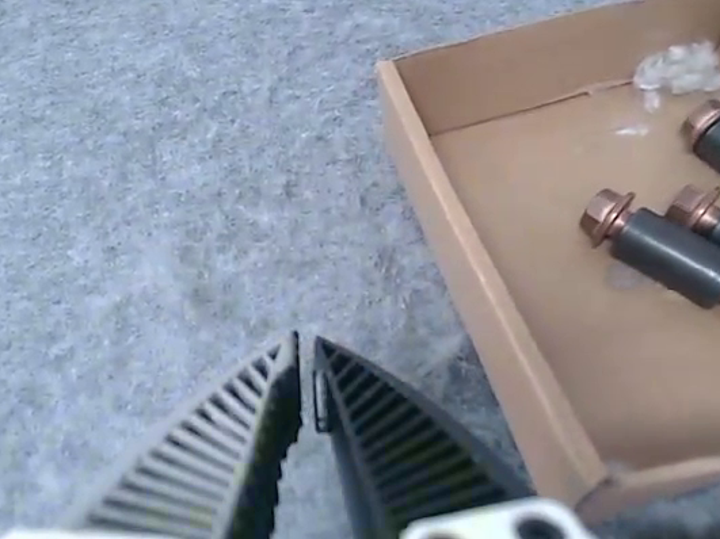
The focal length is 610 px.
I'd like to know the width of the small white scrap at column 681, row 69. Tell me briefly.
=> About 2.2 centimetres.
Need the small white scrap at column 681, row 69's length. Answer in a sentence.
=> I'd say 3.7 centimetres.
Report the depth value at the small white scrap at column 681, row 69. Tell me briefly.
=> 27.4 centimetres, roughly.
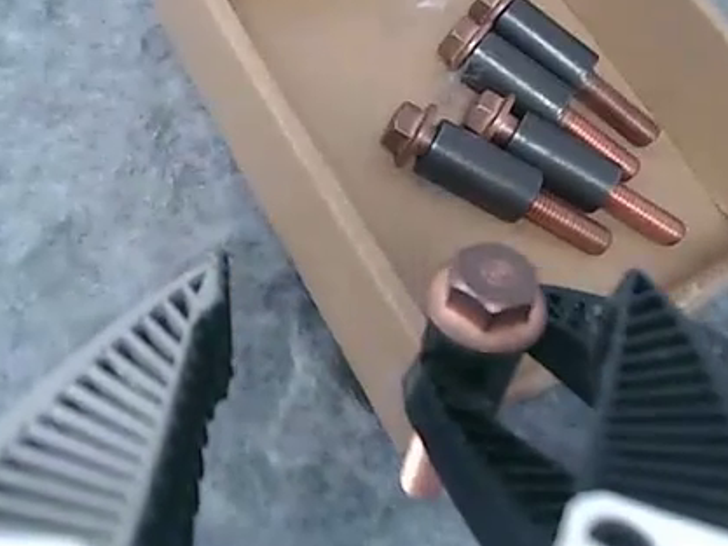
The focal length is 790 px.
I'd like to know the width of the short dark grey metal sleeve at column 461, row 163. Tell me briefly.
=> About 1.6 centimetres.
Need the short dark grey metal sleeve at column 461, row 163's length. Answer in a sentence.
=> I'd say 3.3 centimetres.
Report the depth value at the short dark grey metal sleeve at column 461, row 163. Tell me briefly.
=> 21.6 centimetres, roughly.
